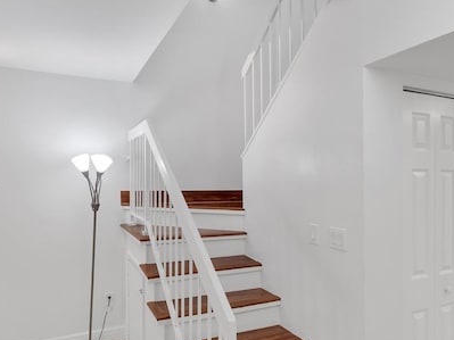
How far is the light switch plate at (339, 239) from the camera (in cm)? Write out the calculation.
Edges: (338, 227), (338, 250)
Real size ≈ 12.6 cm
Apparent size = 250 - 227 = 23 px
Focal length ≈ 330 px
Depth = focal length × real size / apparent size = 330 × 12.6 / 23 = 180.8 cm
